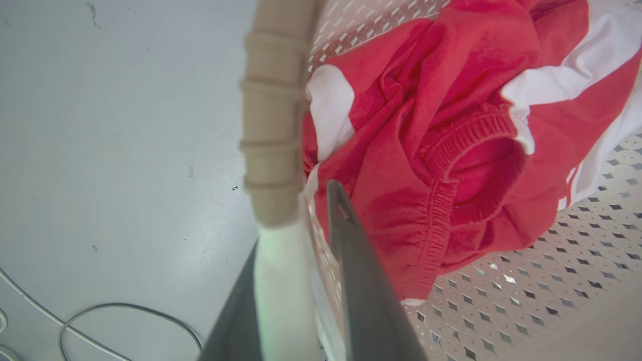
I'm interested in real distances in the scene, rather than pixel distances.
1. So how far is the point at (165, 200) from the point at (149, 146)? A rough figure will do. Reply in plain English.
Straight line: 10 centimetres.
2. In this image, is the point at (149, 146) over 66 centimetres away from the camera? True or false?
False
3. Using depth, how far is the point at (94, 147) from the point at (69, 78)? A rough figure will do. Reply in plain English.
Straight line: 12 centimetres.
